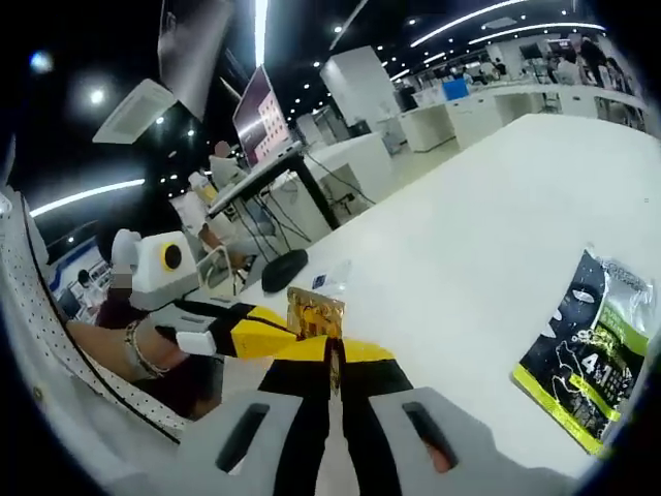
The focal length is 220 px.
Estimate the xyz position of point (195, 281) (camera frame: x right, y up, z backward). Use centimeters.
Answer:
(-14.6, -4.0, -19.4)

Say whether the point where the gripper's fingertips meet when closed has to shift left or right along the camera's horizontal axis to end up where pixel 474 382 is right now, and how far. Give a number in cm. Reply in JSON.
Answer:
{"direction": "right", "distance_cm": 9.2}

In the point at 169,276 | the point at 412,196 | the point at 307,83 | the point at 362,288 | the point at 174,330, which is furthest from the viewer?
the point at 307,83

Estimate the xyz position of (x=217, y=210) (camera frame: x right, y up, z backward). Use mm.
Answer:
(-240, 68, -401)

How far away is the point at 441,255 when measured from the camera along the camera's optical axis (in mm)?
239

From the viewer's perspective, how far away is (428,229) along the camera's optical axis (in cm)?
29.3

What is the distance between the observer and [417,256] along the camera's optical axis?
0.260 m

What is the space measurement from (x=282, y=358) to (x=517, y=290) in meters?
0.200

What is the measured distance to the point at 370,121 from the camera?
4.109m

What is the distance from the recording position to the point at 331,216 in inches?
31.82

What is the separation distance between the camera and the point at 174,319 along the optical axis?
13.7 cm

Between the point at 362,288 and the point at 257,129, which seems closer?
the point at 362,288

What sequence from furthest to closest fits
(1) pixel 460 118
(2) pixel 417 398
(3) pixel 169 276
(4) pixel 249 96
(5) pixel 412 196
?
(1) pixel 460 118
(4) pixel 249 96
(5) pixel 412 196
(3) pixel 169 276
(2) pixel 417 398

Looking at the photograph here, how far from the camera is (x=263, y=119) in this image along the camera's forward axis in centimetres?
51.1

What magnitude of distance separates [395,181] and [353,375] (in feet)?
7.023

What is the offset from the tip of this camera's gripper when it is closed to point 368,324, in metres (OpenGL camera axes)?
(0.024, -0.029, -0.087)

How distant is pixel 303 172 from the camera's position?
28.25 inches

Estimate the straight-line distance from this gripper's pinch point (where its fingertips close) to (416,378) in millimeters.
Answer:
77

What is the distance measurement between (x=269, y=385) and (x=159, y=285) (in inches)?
6.02

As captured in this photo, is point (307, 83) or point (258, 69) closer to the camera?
point (258, 69)

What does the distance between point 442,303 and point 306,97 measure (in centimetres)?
588.6

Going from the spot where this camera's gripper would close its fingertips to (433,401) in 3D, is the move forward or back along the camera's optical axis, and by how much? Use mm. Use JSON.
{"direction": "back", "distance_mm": 75}

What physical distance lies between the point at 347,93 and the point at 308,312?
5017mm

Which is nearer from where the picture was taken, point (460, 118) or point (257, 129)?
point (257, 129)

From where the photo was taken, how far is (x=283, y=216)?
5.902 feet

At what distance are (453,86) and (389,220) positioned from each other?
2953mm

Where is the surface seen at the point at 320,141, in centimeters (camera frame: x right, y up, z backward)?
(-34.4, 257.6, -507.8)
